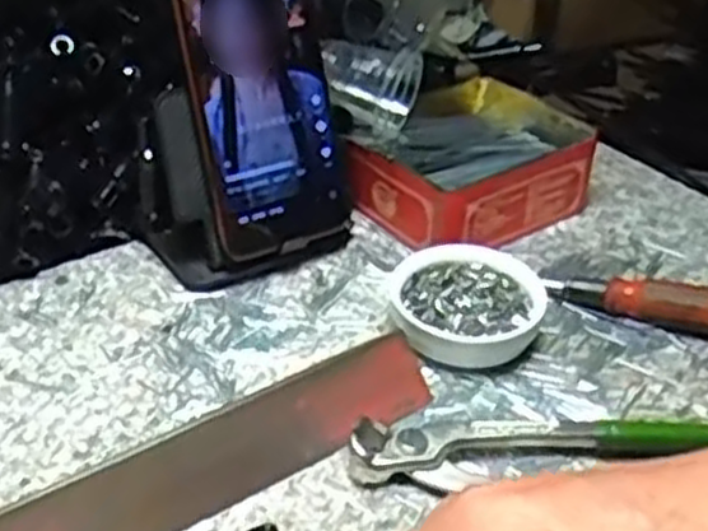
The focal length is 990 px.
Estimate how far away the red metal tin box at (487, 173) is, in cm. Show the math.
Edge pixels: (346, 154), (595, 154)
Real size ≈ 14.6 cm
Apparent size = 595 − 346 = 249 px
Distance = focal length × real size / apparent size = 990 × 14.6 / 249 = 58.0 cm
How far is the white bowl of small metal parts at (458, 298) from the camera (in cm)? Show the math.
Edge pixels: (387, 299), (549, 299)
Real size ≈ 7.9 cm
Apparent size = 549 − 387 = 162 px
Distance = focal length × real size / apparent size = 990 × 7.9 / 162 = 48.3 cm
